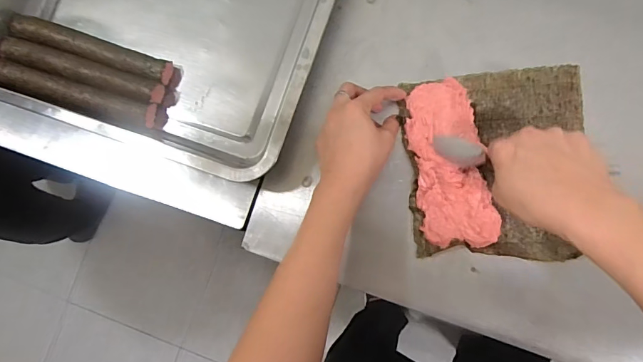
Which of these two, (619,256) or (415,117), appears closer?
(619,256)

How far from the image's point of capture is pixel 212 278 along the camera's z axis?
3.607ft

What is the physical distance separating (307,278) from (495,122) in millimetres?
270

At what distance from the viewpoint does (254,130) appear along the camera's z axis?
0.48 metres

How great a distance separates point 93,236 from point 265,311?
3.769 feet

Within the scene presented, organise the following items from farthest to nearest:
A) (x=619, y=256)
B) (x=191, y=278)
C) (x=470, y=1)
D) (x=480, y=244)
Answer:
(x=191, y=278) > (x=470, y=1) > (x=480, y=244) > (x=619, y=256)

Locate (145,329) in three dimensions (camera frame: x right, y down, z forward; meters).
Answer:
(-0.538, 0.453, 1.255)

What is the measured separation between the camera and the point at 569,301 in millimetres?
424

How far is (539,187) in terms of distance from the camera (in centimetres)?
31.4

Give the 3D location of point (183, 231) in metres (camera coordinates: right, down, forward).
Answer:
(-0.391, 0.145, 1.177)

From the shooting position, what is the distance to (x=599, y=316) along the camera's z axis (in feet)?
1.36

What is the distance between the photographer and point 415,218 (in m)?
0.45

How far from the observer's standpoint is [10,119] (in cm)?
50.4

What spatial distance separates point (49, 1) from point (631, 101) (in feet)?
2.22

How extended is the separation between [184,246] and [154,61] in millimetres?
804

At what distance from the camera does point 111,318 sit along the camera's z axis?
130.6 cm

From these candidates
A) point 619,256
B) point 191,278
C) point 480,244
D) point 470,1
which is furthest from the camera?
point 191,278

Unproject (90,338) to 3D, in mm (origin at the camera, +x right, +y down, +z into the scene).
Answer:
(-741, 506, 1318)

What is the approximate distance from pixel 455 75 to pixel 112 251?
1.18 m

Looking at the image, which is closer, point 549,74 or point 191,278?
point 549,74

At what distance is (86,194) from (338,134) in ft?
3.63

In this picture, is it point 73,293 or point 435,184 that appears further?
point 73,293

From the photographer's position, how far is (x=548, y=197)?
0.31 metres
